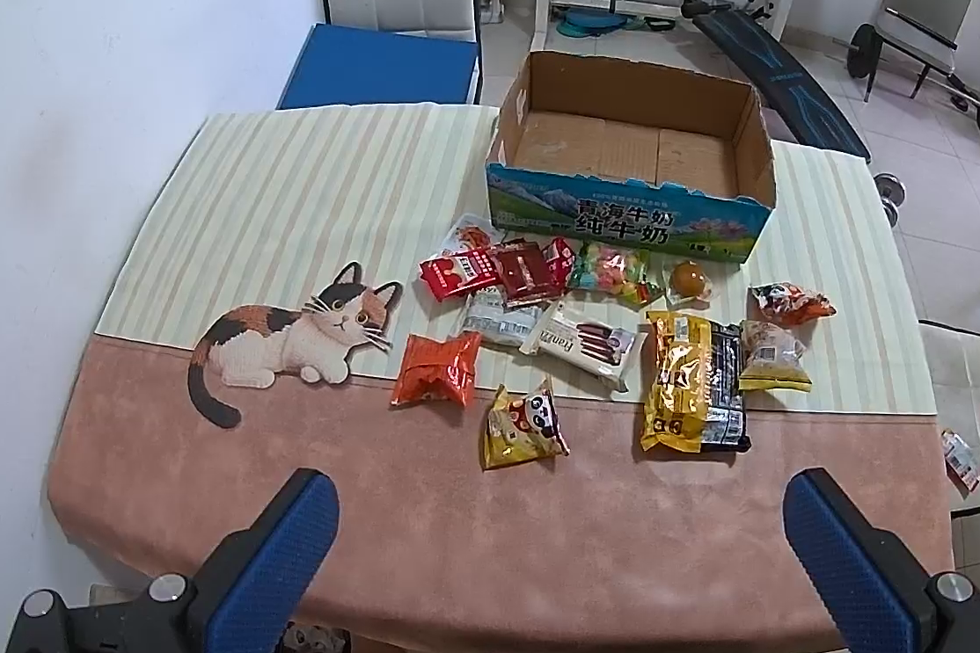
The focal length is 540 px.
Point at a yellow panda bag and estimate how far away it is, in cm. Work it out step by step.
Pixel: (525, 428)
Endpoints: (481, 431), (557, 415)
Size in pixels = sqrt((557 - 481)**2 + (431 - 415)**2) = 78 px
True size ~ 7.9 cm
Distance = focal length * true size / size in pixels = 540 * 7.9 / 78 = 54.7 cm
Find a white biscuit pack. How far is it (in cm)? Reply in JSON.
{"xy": [581, 340], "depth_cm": 58.4}
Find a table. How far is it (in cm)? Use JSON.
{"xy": [398, 533], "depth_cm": 49.1}
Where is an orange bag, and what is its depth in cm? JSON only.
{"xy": [437, 371], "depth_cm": 54.3}
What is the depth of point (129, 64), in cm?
55.7
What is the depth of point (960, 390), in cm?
90.9
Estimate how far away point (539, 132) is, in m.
0.770
